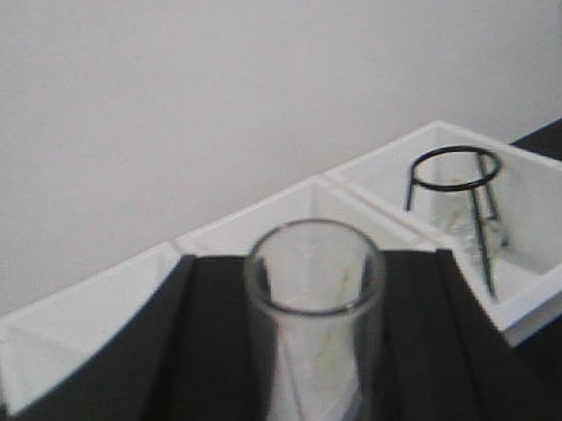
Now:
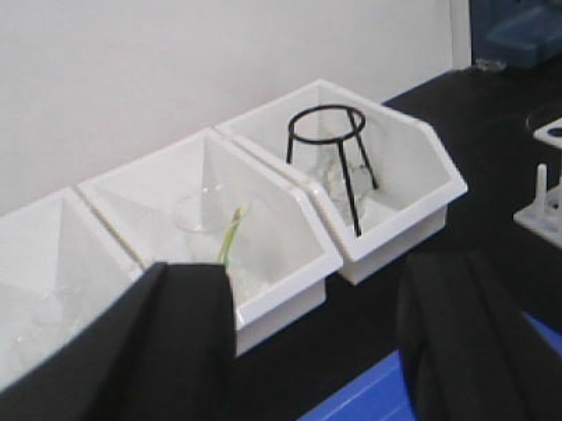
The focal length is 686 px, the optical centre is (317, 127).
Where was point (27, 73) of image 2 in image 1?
[126, 115]
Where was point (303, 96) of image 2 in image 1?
[419, 139]
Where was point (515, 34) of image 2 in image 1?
out of view
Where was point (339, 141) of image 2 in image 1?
[472, 187]
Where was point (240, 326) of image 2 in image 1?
hidden
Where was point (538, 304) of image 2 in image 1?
out of view
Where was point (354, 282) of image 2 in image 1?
hidden
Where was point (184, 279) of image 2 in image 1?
on the gripper
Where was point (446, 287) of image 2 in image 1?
on the gripper
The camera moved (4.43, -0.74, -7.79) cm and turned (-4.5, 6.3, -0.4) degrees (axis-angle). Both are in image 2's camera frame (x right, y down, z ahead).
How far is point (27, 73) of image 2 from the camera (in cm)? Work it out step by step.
Match in image 1: (126, 115)
Lens distortion: small
Without the rotation = (126, 115) rotated by (4.5, -6.3, 0.4) degrees = (41, 58)
Shift in y = 58 - 73 = -15 px
Pixels from centre = 58 - 127 = -69 px
Depth = (focal length * move down - pixels from centre * move ahead) / shift = (686 * (-0.74) - (-69) * (-7.79)) / (-15) = (-507.64 - 537.51) / (-15) = -1045.15 / (-15) = 69.7 cm
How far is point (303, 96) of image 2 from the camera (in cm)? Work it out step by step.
Match in image 1: (419, 139)
Lens distortion: small
Without the rotation = (419, 139) rotated by (4.5, -6.3, 0.4) degrees = (343, 86)
Shift in x = 343 - 303 = 40 px
Pixels from centre = 343 - 317 = 26 px
Depth = (focal length * move right - pixels from centre * move ahead) / shift = (686 * 4.43 - 26 * (-7.79)) / 40 = (3038.98 - (-202.54)) / 40 = 3241.52 / 40 = 81.0 cm
